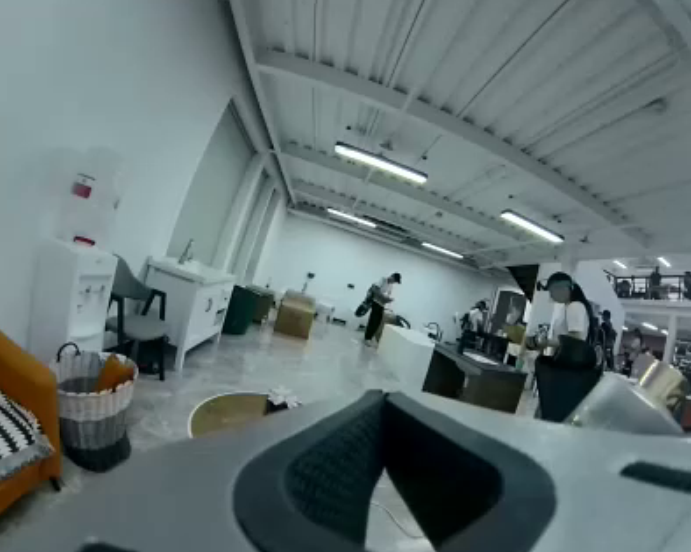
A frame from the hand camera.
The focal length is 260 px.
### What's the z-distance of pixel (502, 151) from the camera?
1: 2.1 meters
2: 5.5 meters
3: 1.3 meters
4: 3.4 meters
1: 2.1 meters

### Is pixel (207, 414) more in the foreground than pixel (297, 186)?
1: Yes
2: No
1: Yes

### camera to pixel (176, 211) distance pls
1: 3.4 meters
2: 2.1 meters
2: 2.1 meters

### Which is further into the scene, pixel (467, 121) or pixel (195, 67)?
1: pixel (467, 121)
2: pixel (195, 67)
1: pixel (467, 121)

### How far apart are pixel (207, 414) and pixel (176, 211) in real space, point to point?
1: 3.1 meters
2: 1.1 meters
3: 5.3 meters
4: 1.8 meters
4: 1.8 meters

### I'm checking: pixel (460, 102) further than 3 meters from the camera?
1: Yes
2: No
2: No

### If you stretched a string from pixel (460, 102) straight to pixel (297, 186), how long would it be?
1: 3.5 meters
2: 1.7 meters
1: 3.5 meters

